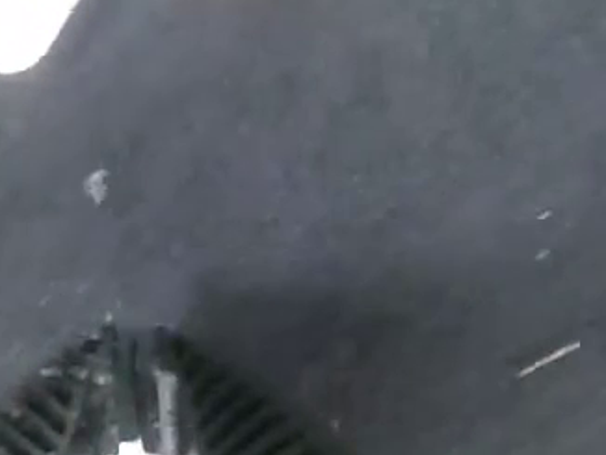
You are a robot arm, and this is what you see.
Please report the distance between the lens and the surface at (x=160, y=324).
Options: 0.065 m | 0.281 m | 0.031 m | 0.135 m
0.135 m
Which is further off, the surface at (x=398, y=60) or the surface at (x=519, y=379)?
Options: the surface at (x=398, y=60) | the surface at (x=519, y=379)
the surface at (x=519, y=379)
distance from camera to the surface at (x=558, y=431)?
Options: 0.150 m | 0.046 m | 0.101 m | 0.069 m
0.150 m
